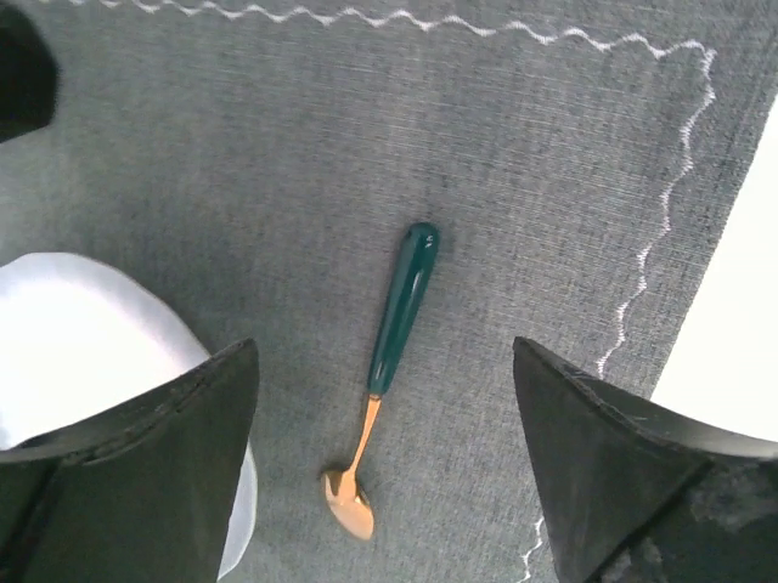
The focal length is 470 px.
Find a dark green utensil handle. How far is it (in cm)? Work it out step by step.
Location: (419, 243)
Endpoints: (385, 305), (416, 313)
Span in the image = sqrt((416 - 385)^2 + (313 - 305)^2) = 32 px
Physical span: about 1.4 cm
Distance from the camera = focal length * physical span / span in the image = 470 * 1.4 / 32 = 20.6 cm
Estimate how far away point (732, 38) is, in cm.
14.7
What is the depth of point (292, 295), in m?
0.235
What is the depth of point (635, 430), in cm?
7.8
